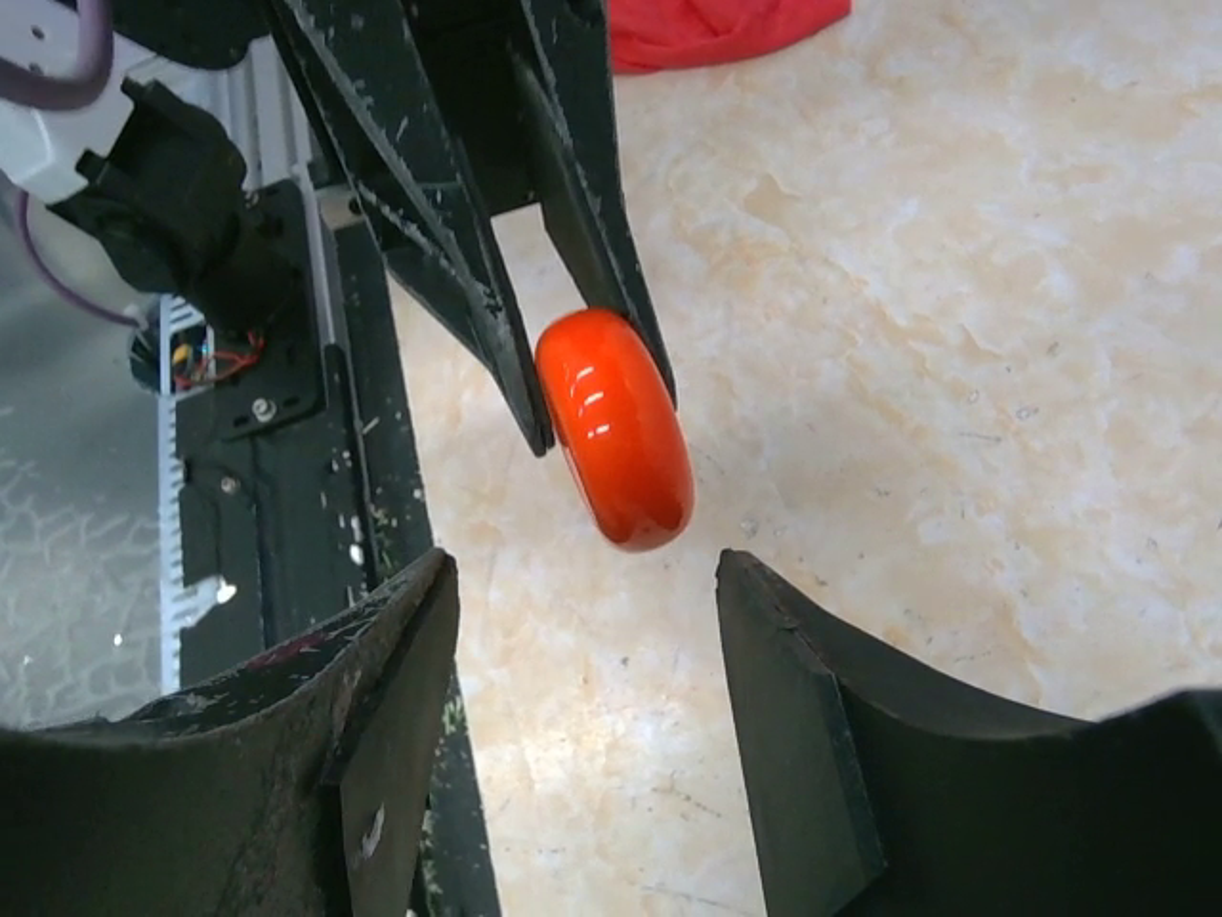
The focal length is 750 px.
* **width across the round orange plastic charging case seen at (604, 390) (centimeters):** 2
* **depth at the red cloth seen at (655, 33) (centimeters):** 49
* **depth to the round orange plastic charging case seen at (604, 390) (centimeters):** 13
